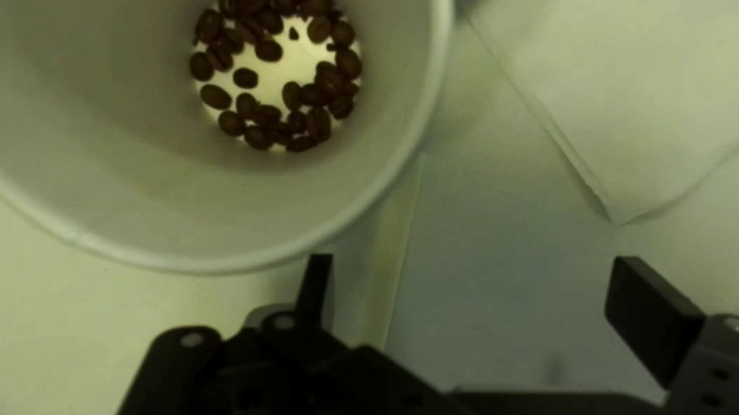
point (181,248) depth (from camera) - 95 millimetres.
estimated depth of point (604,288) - 213 millimetres.
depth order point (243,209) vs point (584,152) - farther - Point (584,152).
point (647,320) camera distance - 137 millimetres.
